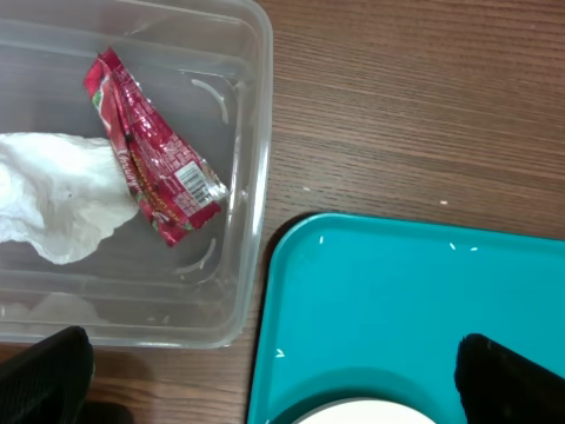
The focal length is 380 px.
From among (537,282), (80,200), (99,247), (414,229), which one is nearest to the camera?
(80,200)

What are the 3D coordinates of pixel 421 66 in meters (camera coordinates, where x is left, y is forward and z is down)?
(-0.116, 0.320, -0.121)

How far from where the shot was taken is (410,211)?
0.324 meters

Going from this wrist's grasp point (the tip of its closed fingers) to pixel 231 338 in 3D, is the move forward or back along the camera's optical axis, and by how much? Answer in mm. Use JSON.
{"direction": "forward", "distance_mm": 109}

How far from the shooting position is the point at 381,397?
0.325 m

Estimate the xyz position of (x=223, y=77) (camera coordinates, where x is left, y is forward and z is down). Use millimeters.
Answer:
(46, 293, -104)

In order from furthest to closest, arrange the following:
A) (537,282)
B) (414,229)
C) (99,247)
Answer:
(537,282), (414,229), (99,247)

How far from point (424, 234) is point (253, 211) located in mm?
179

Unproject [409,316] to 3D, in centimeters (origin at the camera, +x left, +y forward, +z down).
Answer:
(-10.7, 32.5, 8.8)

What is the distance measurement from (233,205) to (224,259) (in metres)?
0.043

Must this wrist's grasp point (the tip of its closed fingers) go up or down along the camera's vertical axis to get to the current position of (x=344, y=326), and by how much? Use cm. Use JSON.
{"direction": "down", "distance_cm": 6.1}

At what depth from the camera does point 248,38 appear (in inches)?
8.14

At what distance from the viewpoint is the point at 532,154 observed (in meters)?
0.338

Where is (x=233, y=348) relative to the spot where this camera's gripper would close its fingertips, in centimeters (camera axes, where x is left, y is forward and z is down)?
(3.7, 21.3, 7.6)

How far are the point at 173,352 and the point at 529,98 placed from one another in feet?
1.213

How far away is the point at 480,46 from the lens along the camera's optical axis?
0.326 meters

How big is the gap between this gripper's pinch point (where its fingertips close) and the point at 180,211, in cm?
19.8

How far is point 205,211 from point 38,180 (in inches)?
4.40

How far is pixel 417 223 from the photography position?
0.311m

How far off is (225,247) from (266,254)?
0.033 meters

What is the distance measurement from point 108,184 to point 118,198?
0.039 feet

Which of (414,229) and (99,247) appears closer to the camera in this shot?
(99,247)

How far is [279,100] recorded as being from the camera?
0.304 meters

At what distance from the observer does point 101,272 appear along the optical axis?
11.36 inches

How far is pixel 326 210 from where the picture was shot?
1.030 feet

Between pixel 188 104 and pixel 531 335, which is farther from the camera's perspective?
pixel 531 335

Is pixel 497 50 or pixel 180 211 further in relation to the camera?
pixel 497 50
